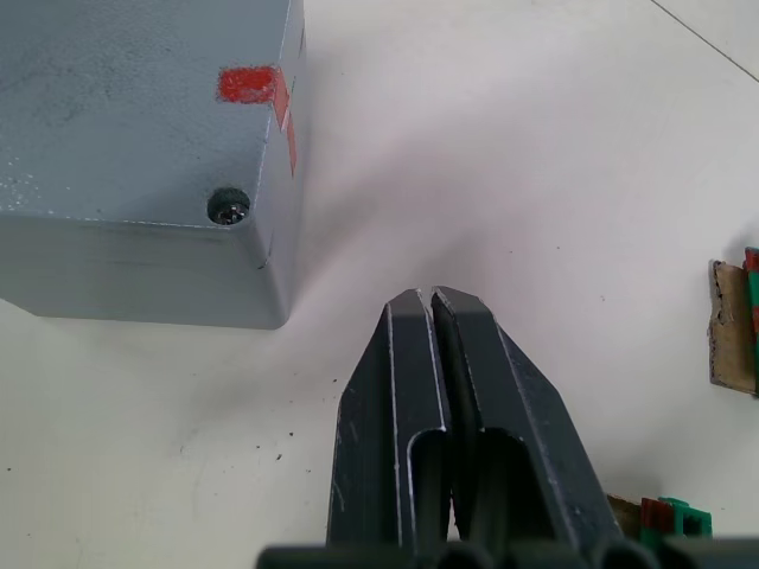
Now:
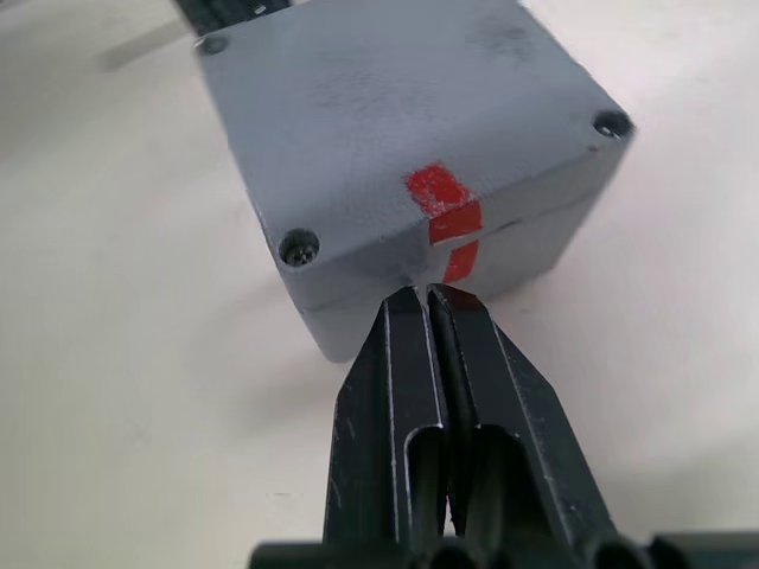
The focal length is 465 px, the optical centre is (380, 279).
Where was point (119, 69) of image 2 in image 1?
out of view
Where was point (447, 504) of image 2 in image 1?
on the gripper
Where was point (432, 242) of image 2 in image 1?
moved
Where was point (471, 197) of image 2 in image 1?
moved
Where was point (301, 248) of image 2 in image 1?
moved
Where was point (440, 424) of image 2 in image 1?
on the gripper
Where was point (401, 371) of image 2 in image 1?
on the gripper
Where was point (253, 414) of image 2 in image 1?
out of view
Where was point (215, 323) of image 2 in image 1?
out of view
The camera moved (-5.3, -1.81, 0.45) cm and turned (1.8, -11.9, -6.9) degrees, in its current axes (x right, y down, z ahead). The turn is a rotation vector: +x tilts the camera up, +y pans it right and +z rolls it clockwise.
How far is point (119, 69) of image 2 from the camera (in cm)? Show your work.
Same point in image 1: out of view, so can't triangulate
Depth by eye ≈ 17.2 cm
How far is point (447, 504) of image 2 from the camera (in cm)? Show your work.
Same point in image 1: it moves with the camera, so can't triangulate
Depth by eye ≈ 6.8 cm
